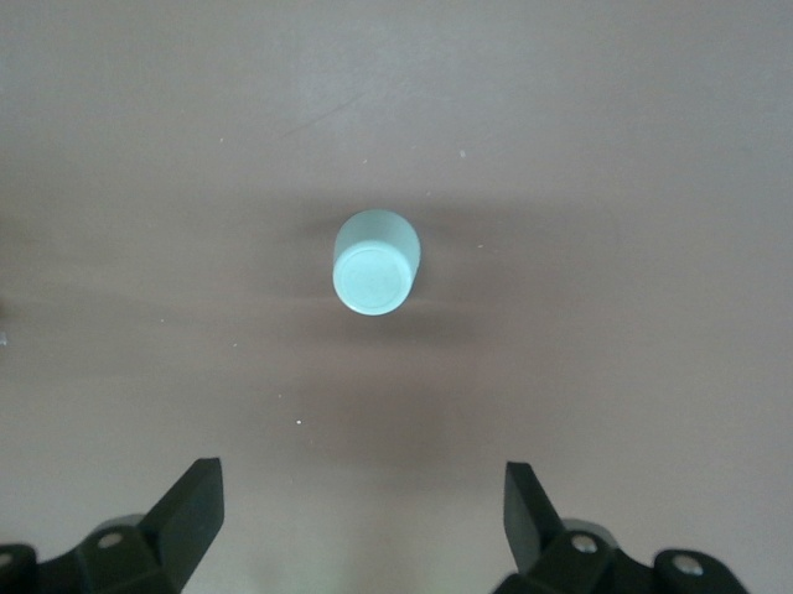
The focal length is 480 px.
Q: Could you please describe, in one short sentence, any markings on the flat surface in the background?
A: It is mostly smooth, with scattered tiny white specks and a faint scratch near the top.
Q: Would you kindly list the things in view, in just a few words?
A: Pale mint-green cup, gripper fingers, plain grayish surface.
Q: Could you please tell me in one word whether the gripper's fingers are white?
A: Black.
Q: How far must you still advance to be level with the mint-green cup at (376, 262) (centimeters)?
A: Looks like 18.2 centimeters.
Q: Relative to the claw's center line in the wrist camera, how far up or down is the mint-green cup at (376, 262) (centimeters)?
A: 6.4 centimeters up in the tool frame.
